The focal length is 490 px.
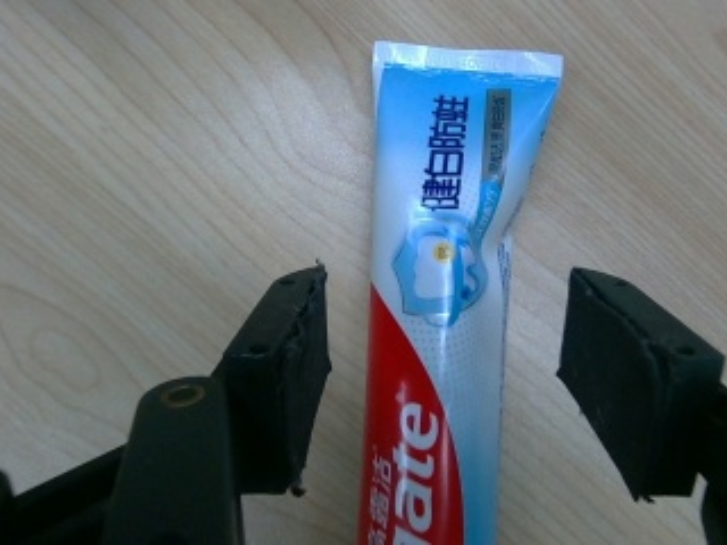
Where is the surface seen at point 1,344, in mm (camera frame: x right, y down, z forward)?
(-109, 22, 157)

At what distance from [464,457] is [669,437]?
6.4 cm

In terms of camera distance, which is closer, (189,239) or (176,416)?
(176,416)

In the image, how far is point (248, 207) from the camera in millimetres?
159

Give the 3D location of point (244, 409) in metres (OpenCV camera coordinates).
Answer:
(-0.017, 0.020, 0.072)

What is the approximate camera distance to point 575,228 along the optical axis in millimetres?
157

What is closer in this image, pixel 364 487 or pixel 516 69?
pixel 364 487

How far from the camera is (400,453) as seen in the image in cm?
12.2

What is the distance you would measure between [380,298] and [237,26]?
10.4cm

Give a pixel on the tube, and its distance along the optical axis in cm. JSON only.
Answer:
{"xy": [457, 171], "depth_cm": 13.6}

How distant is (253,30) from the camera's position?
0.537ft

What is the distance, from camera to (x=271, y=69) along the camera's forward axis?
163 millimetres

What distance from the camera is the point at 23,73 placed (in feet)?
0.539

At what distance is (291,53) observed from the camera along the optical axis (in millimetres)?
163

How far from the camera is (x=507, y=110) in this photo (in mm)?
144

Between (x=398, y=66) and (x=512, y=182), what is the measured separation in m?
0.051

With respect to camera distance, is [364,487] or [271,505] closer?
[364,487]

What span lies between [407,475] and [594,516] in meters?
0.074
